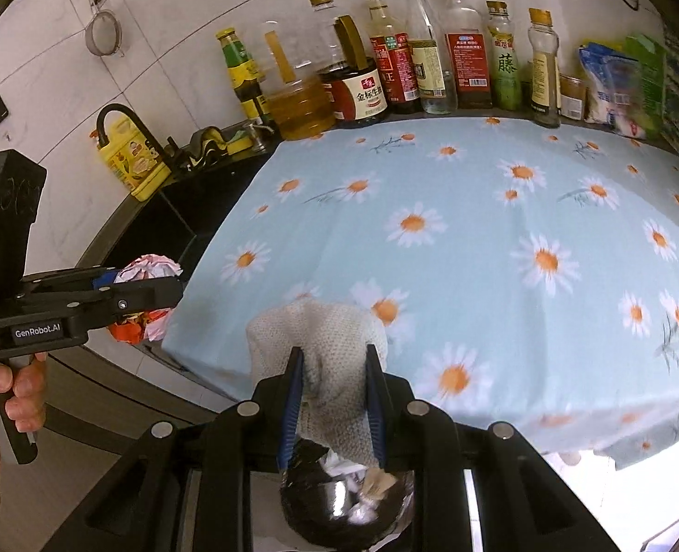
Query: Given 200 millimetres, is the spot at (x=261, y=106) nearer the camera than that?
Result: No.
Query: Need depth of the spot at (x=502, y=355) from the camera. A rough figure will do. Write numbers in words.
Result: One hundred sixty-nine millimetres.
Query: Which object lies further away from the lens, the spot at (x=181, y=376) or the spot at (x=145, y=247)?
Result: The spot at (x=181, y=376).
Query: What distance is the spot at (x=407, y=129) from the camera at? A rough figure will do. Write numbers in words.
Result: Three hundred ninety-eight millimetres.
Query: Is the camera more than 200 millimetres away from the spot at (x=318, y=364)?
Result: No.
